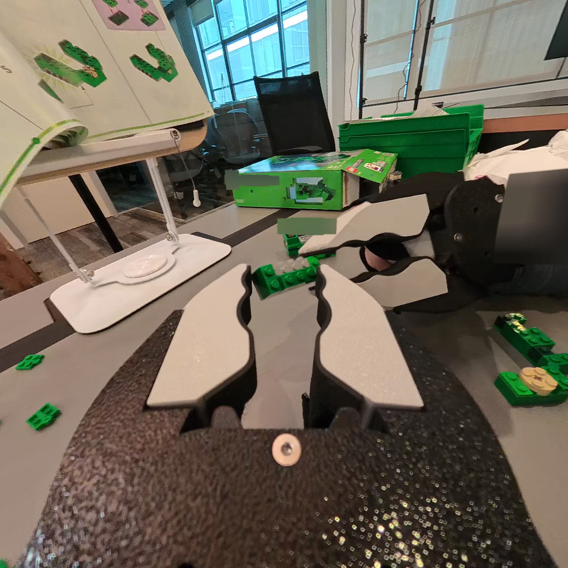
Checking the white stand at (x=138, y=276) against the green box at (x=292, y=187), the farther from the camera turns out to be the green box.
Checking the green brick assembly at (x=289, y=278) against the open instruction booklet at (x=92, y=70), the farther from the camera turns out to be the open instruction booklet.
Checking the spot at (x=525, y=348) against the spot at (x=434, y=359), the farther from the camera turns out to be the spot at (x=525, y=348).
